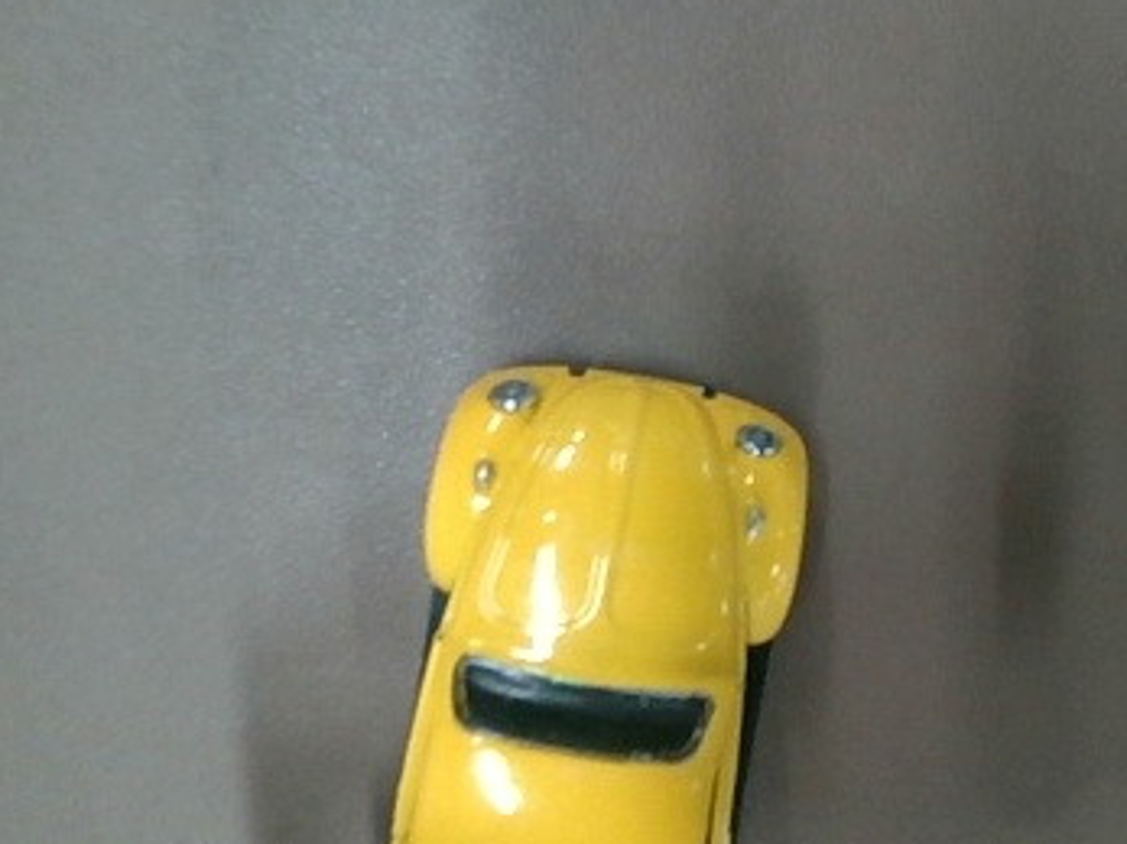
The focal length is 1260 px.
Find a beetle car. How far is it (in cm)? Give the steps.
Pixel: (589, 728)
Edge pixels: (408, 751), (737, 797)
Apparent size = √((737 − 408)² + (797 − 751)²) = 332 px
True size ≈ 3.9 cm
Depth = focal length × true size ÷ apparent size = 1260 × 3.9 ÷ 332 = 14.8 cm
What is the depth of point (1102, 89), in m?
0.168
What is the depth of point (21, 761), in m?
0.171
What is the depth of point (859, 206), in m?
0.169
